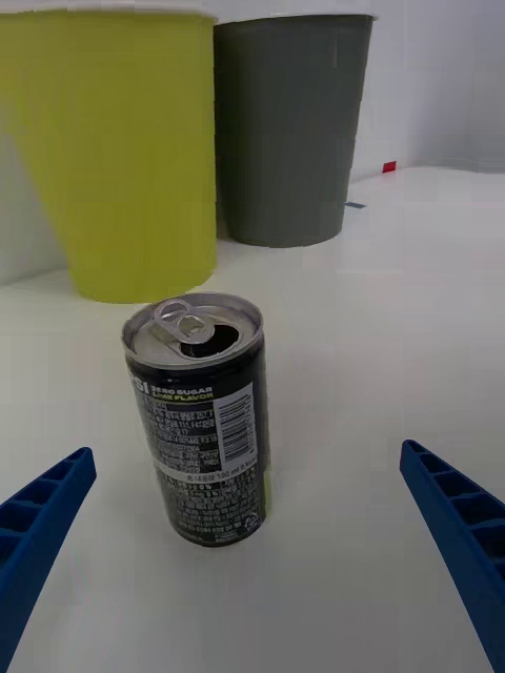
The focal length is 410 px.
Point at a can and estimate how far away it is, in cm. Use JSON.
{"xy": [205, 421], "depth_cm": 14.4}
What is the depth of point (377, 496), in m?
0.196
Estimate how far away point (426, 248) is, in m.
0.478
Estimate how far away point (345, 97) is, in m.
0.431
